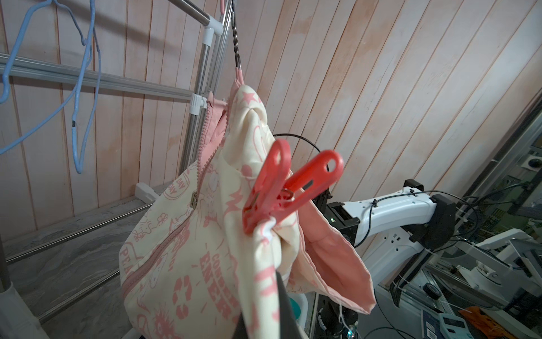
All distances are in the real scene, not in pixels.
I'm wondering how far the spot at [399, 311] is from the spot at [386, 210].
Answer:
56.5cm.
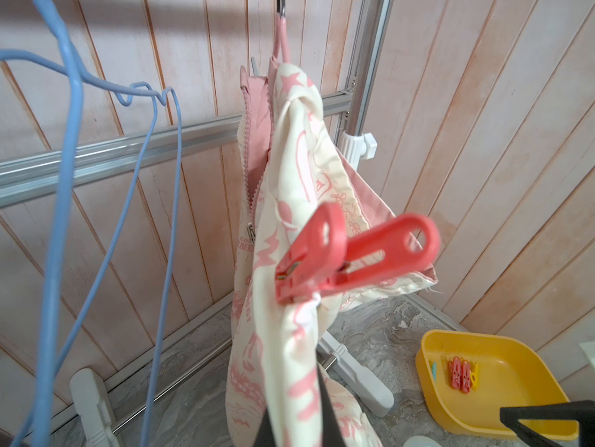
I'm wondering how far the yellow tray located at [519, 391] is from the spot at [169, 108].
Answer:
78.5cm.
